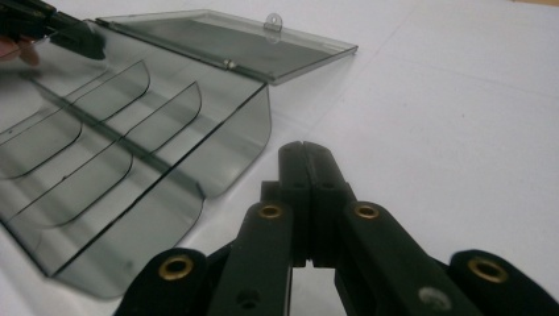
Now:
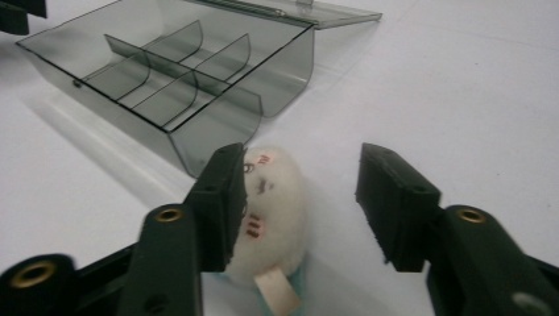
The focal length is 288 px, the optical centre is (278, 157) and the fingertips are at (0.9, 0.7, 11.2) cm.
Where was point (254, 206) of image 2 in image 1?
out of view
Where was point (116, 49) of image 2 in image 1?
[45, 96]
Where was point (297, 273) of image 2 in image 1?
out of view
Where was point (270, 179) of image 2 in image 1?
out of view
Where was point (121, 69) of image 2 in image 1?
[53, 119]
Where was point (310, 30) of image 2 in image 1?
[263, 91]
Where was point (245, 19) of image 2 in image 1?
[193, 64]
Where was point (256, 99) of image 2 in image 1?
[195, 186]
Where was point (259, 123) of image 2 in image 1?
[201, 208]
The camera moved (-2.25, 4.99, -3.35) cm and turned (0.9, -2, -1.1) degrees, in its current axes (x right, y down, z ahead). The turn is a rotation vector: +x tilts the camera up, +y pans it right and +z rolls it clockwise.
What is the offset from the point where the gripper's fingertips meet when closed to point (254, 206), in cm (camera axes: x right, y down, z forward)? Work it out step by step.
Same point in image 1: out of view, so can't triangulate
Estimated depth ≈ 11.8 cm
Right of the camera = (x − centre x) × depth ÷ focal length = (254 − 278) × 11.8 ÷ 288 = -1.0 cm
Down from the camera = (y − centre y) × depth ÷ focal length = (206 − 157) × 11.8 ÷ 288 = 2.0 cm
Offset = (right, down, depth) − fingertips = (-1.0, 2.0, 11.8) − (0.9, 0.7, 11.2) = (-1.9, 1.3, 0.6) cm
Would the fingertips close on that exact spot? maybe
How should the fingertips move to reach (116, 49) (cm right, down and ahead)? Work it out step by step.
Same point in image 1: (45, 96)
Lens distortion: small
Corrected for the turn = (45, 96) rotated by (-0.9, 2, 1.1) degrees = (63, 98)
Parallax in x = 63 − 116 = -53 px
Pixels from centre = 63 − 278 = -215 px
Depth = (focal length × move right − pixels from centre × move ahead) ÷ parallax = (288 × (-2.25) − (-215) × (-3.35)) ÷ (-53) = (-648 − 720.25) ÷ (-53) = -1368.25 ÷ (-53) = 25.8 cm
Right of the camera ≈ -14.7 cm
Down from the camera ≈ -9.8 cm
Offset = (right, down, depth) − fingertips = (-14.7, -9.8, 25.8) − (0.9, 0.7, 11.2) = (-15.6, -10.5, 14.6) cm
Would the fingertips close on that exact spot? no
